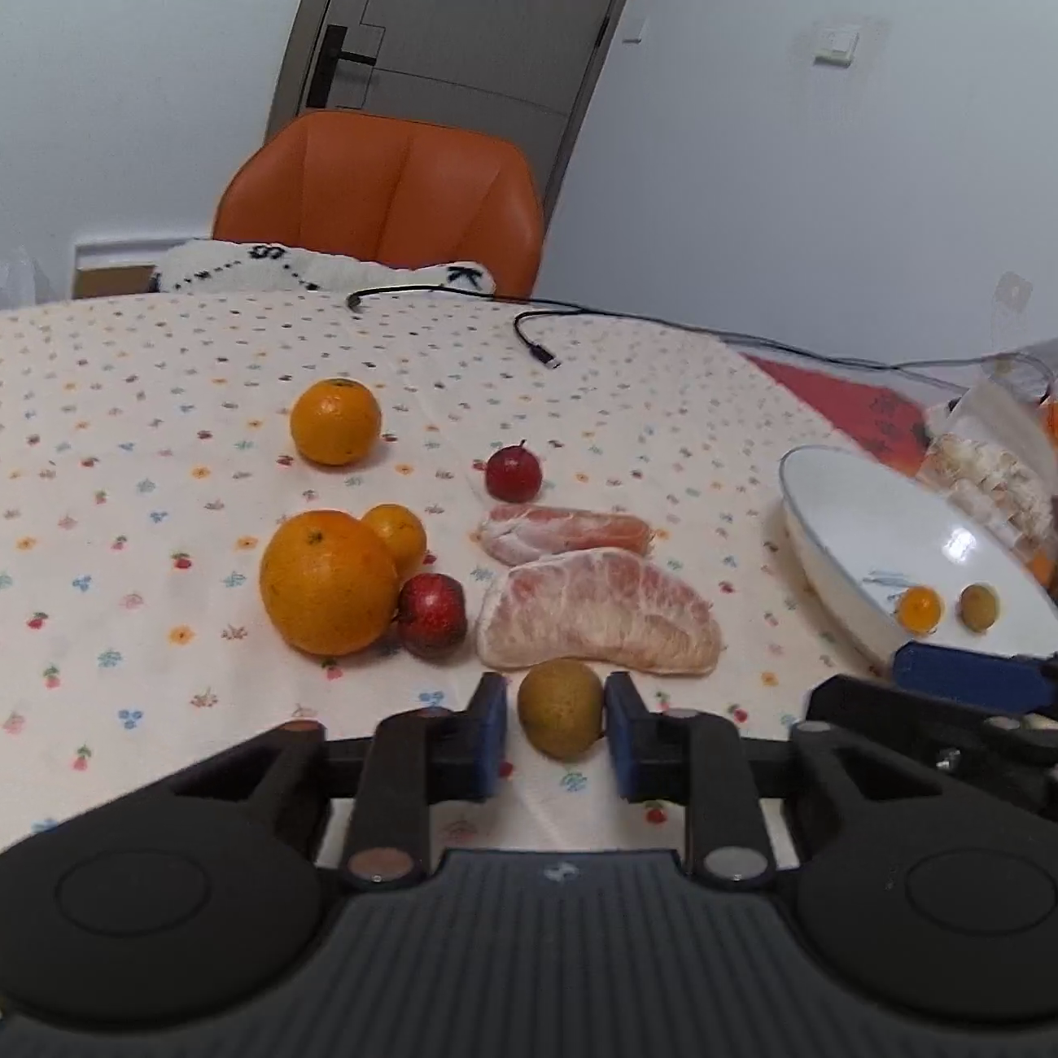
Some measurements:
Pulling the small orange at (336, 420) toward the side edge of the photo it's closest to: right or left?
left
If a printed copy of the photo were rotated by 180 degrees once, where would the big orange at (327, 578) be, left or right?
right
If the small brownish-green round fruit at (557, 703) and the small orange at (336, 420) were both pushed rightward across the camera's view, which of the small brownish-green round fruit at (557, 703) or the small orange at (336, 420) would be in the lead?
the small brownish-green round fruit
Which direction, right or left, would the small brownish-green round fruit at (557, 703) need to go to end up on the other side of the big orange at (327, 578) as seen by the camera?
left
